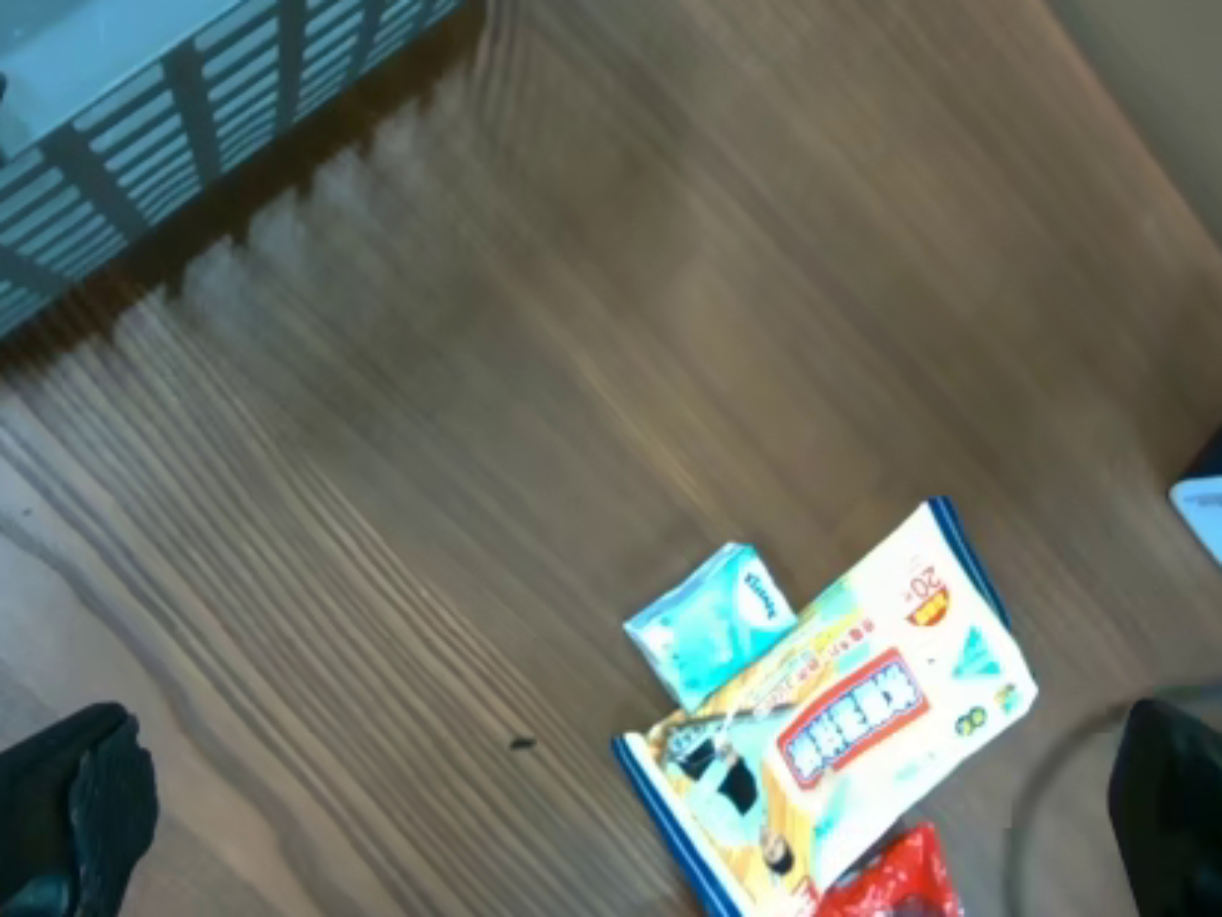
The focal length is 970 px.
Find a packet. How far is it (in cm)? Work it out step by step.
Position in the image: (722, 618)
Endpoints: (655, 669), (770, 579)
Span in the image = sqrt((770 - 655)^2 + (669 - 579)^2) = 146 px
True span ≈ 7.3 cm
Depth = focal length * true span / span in the image = 970 * 7.3 / 146 = 48.5 cm
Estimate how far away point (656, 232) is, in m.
0.508
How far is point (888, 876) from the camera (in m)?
0.513
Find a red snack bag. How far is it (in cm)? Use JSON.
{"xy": [900, 888], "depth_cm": 51.3}
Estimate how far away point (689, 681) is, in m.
0.473
